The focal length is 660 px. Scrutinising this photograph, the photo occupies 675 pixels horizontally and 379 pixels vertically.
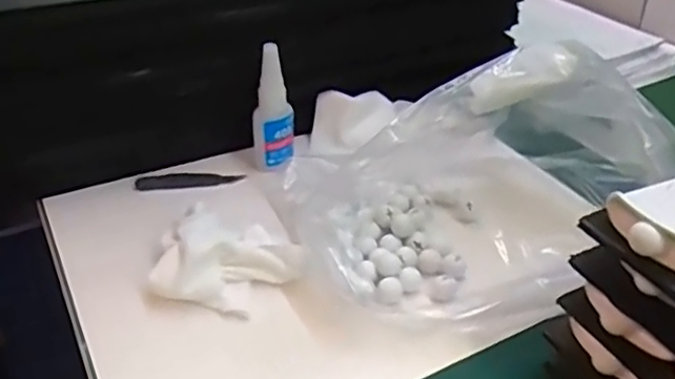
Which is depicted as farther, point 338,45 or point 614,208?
point 338,45

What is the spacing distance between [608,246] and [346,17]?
31.4 cm

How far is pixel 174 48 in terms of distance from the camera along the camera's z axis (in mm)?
475

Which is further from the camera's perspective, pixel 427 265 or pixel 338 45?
pixel 338 45

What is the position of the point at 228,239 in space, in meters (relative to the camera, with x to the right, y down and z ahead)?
(-0.071, 0.033, 0.434)

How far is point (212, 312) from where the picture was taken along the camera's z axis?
0.415 meters

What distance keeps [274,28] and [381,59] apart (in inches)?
5.11

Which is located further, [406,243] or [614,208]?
[406,243]

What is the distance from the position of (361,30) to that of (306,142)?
11.2 cm

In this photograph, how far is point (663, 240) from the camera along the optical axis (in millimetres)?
294

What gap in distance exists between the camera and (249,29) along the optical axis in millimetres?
502

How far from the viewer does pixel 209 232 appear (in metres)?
0.431

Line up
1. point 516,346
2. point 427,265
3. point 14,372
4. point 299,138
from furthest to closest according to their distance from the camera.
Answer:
point 14,372 → point 299,138 → point 427,265 → point 516,346

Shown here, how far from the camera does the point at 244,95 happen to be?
53.3 cm

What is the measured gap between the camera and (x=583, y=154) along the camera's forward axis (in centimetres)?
56.4

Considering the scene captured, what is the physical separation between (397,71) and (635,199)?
1.122 ft

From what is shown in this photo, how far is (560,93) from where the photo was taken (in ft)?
1.469

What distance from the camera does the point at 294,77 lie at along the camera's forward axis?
0.546 meters

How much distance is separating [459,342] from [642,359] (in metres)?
0.106

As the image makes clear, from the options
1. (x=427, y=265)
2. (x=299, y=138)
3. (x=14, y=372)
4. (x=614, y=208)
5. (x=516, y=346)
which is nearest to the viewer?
(x=614, y=208)

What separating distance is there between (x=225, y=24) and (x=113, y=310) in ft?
0.716

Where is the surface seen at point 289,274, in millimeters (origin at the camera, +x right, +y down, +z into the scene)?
(-31, 56, 432)

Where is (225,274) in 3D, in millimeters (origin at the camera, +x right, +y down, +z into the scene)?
(-72, 55, 428)
